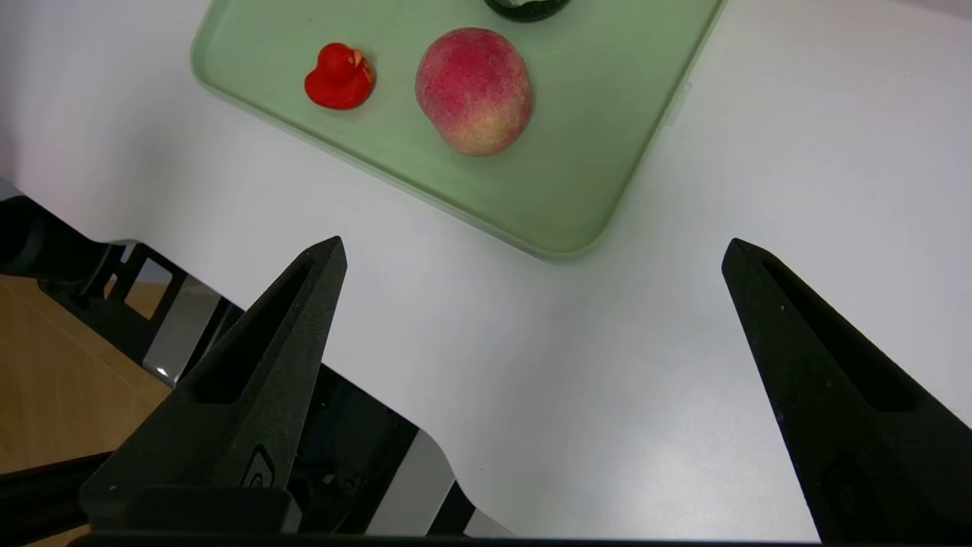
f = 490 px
What does the peach measure across?

0.066m

Measure how far the duck at (339, 82) and the peach at (474, 93) are from each other.

0.126m

